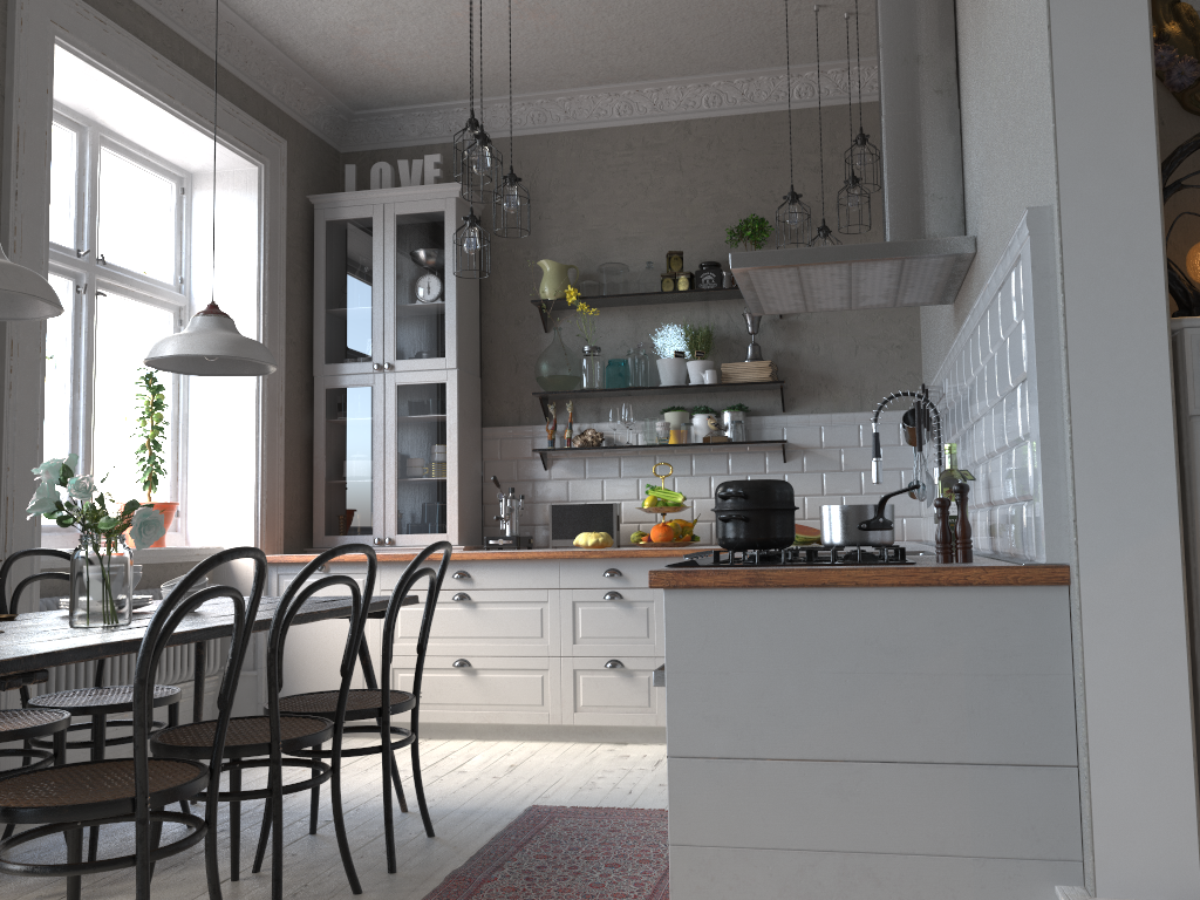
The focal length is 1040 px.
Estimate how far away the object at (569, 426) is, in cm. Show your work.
Edge pixels: (569, 399), (568, 447)
Physical span ≈ 25.4 cm
Span in the image = √((569 − 568)² + (447 − 399)²) = 48 px
Distance = focal length × physical span / span in the image = 1040 × 25.4 / 48 = 550.3 cm
